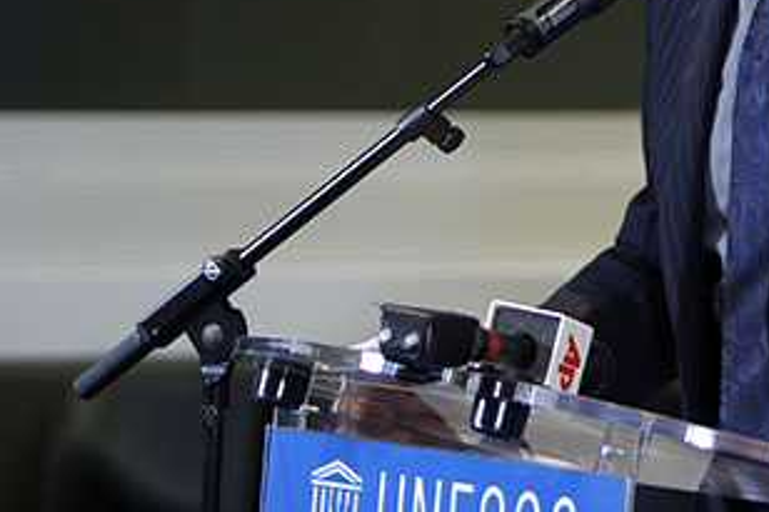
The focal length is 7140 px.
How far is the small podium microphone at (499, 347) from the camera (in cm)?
507.0
